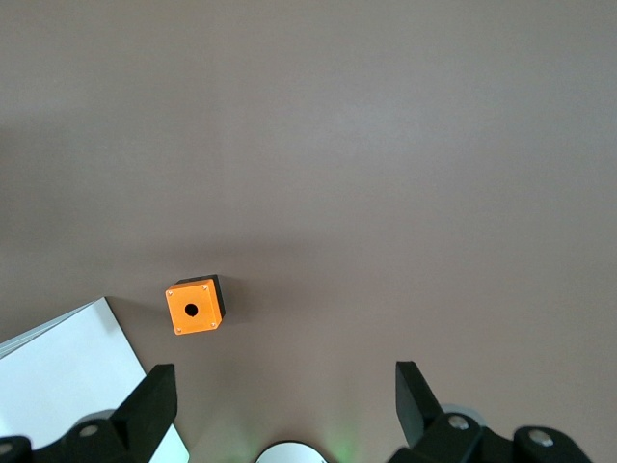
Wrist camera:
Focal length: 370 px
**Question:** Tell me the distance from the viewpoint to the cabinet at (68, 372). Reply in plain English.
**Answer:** Maybe 51.7 centimetres.

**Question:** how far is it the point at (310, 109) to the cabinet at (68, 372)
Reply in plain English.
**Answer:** Estimated: 53.3 centimetres.

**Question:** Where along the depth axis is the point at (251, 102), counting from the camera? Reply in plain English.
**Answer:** It's about 61.6 centimetres away.

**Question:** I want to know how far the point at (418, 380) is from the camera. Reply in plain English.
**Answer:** It's roughly 12.9 centimetres from the lens.

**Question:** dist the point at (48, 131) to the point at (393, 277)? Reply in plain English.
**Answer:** roughly 64.4 centimetres

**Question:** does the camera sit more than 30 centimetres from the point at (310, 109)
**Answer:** Yes

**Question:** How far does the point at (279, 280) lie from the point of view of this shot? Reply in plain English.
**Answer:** Close to 66.4 centimetres.

